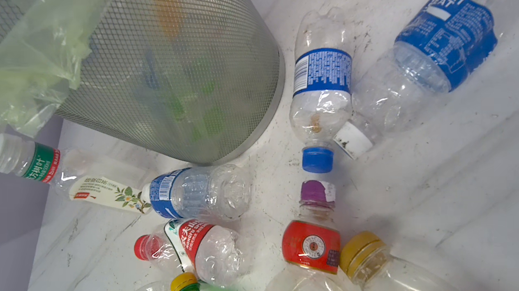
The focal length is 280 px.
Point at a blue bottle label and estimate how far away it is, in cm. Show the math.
Location: (450, 30)
Edges: (422, 8), (483, 61)
Apparent size = sqrt((483 - 422)^2 + (61 - 8)^2) = 81 px
Real size: about 6.1 cm
Depth = focal length * real size / apparent size = 280 * 6.1 / 81 = 21.1 cm
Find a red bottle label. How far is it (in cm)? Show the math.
Location: (310, 243)
Edges: (283, 238), (339, 253)
Apparent size = sqrt((339 - 283)^2 + (253 - 238)^2) = 58 px
Real size: about 4.8 cm
Depth = focal length * real size / apparent size = 280 * 4.8 / 58 = 23.2 cm
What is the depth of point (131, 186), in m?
0.403
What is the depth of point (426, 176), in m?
0.242
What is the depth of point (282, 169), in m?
0.328
